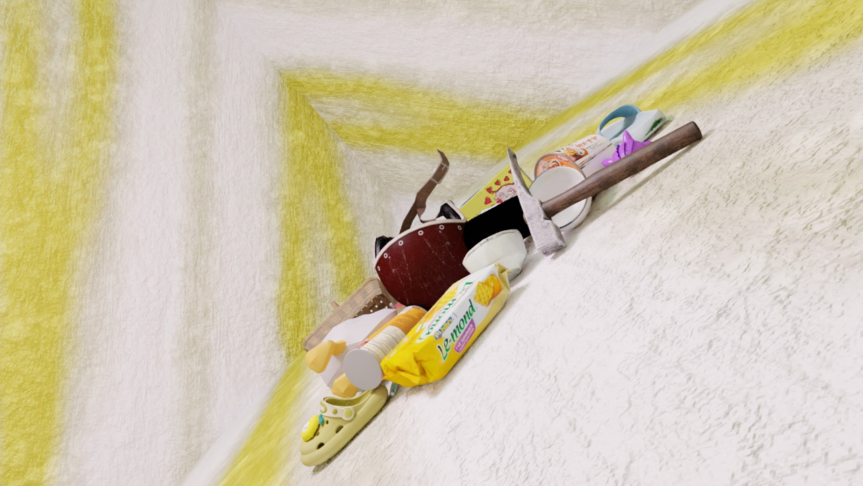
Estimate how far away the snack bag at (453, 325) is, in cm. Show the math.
Edges: (505, 269), (398, 384)
True size parallel to the image plane ≈ 25.6 cm
Size in pixels = √((505 − 398)² + (384 − 269)²) = 157 px
Focal length ≈ 620 px
Depth = focal length × true size ÷ size in pixels = 620 × 25.6 ÷ 157 = 101.1 cm
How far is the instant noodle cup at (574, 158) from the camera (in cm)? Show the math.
Edges: (530, 186), (614, 150)
True size parallel to the image plane ≈ 17.0 cm
Size in pixels = √((614 − 530)² + (186 − 150)²) = 91 px
Depth = focal length × true size ÷ size in pixels = 620 × 17.0 ÷ 91 = 115.8 cm
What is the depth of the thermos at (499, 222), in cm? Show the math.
Edges: (463, 237), (523, 216)
True size parallel to the image plane ≈ 12.7 cm
Size in pixels = √((523 − 463)² + (237 − 216)²) = 64 px
Depth = focal length × true size ÷ size in pixels = 620 × 12.7 ÷ 64 = 123.0 cm
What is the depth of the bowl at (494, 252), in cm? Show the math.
Edges: (465, 255), (527, 255)
True size parallel to the image plane ≈ 10.9 cm
Size in pixels = 527 − 465 = 62 px
Depth = focal length × true size ÷ size in pixels = 620 × 10.9 ÷ 62 = 109.0 cm
